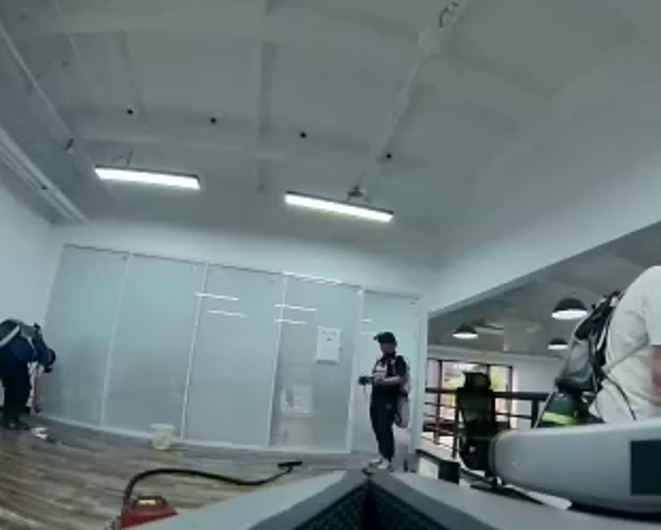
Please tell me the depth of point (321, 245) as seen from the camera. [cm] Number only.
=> 467.6
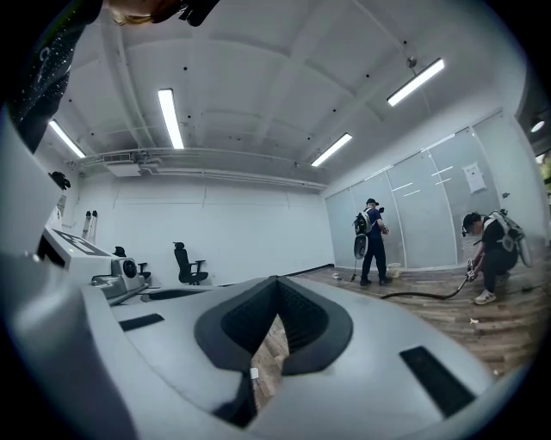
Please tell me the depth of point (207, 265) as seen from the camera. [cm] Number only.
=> 278.2
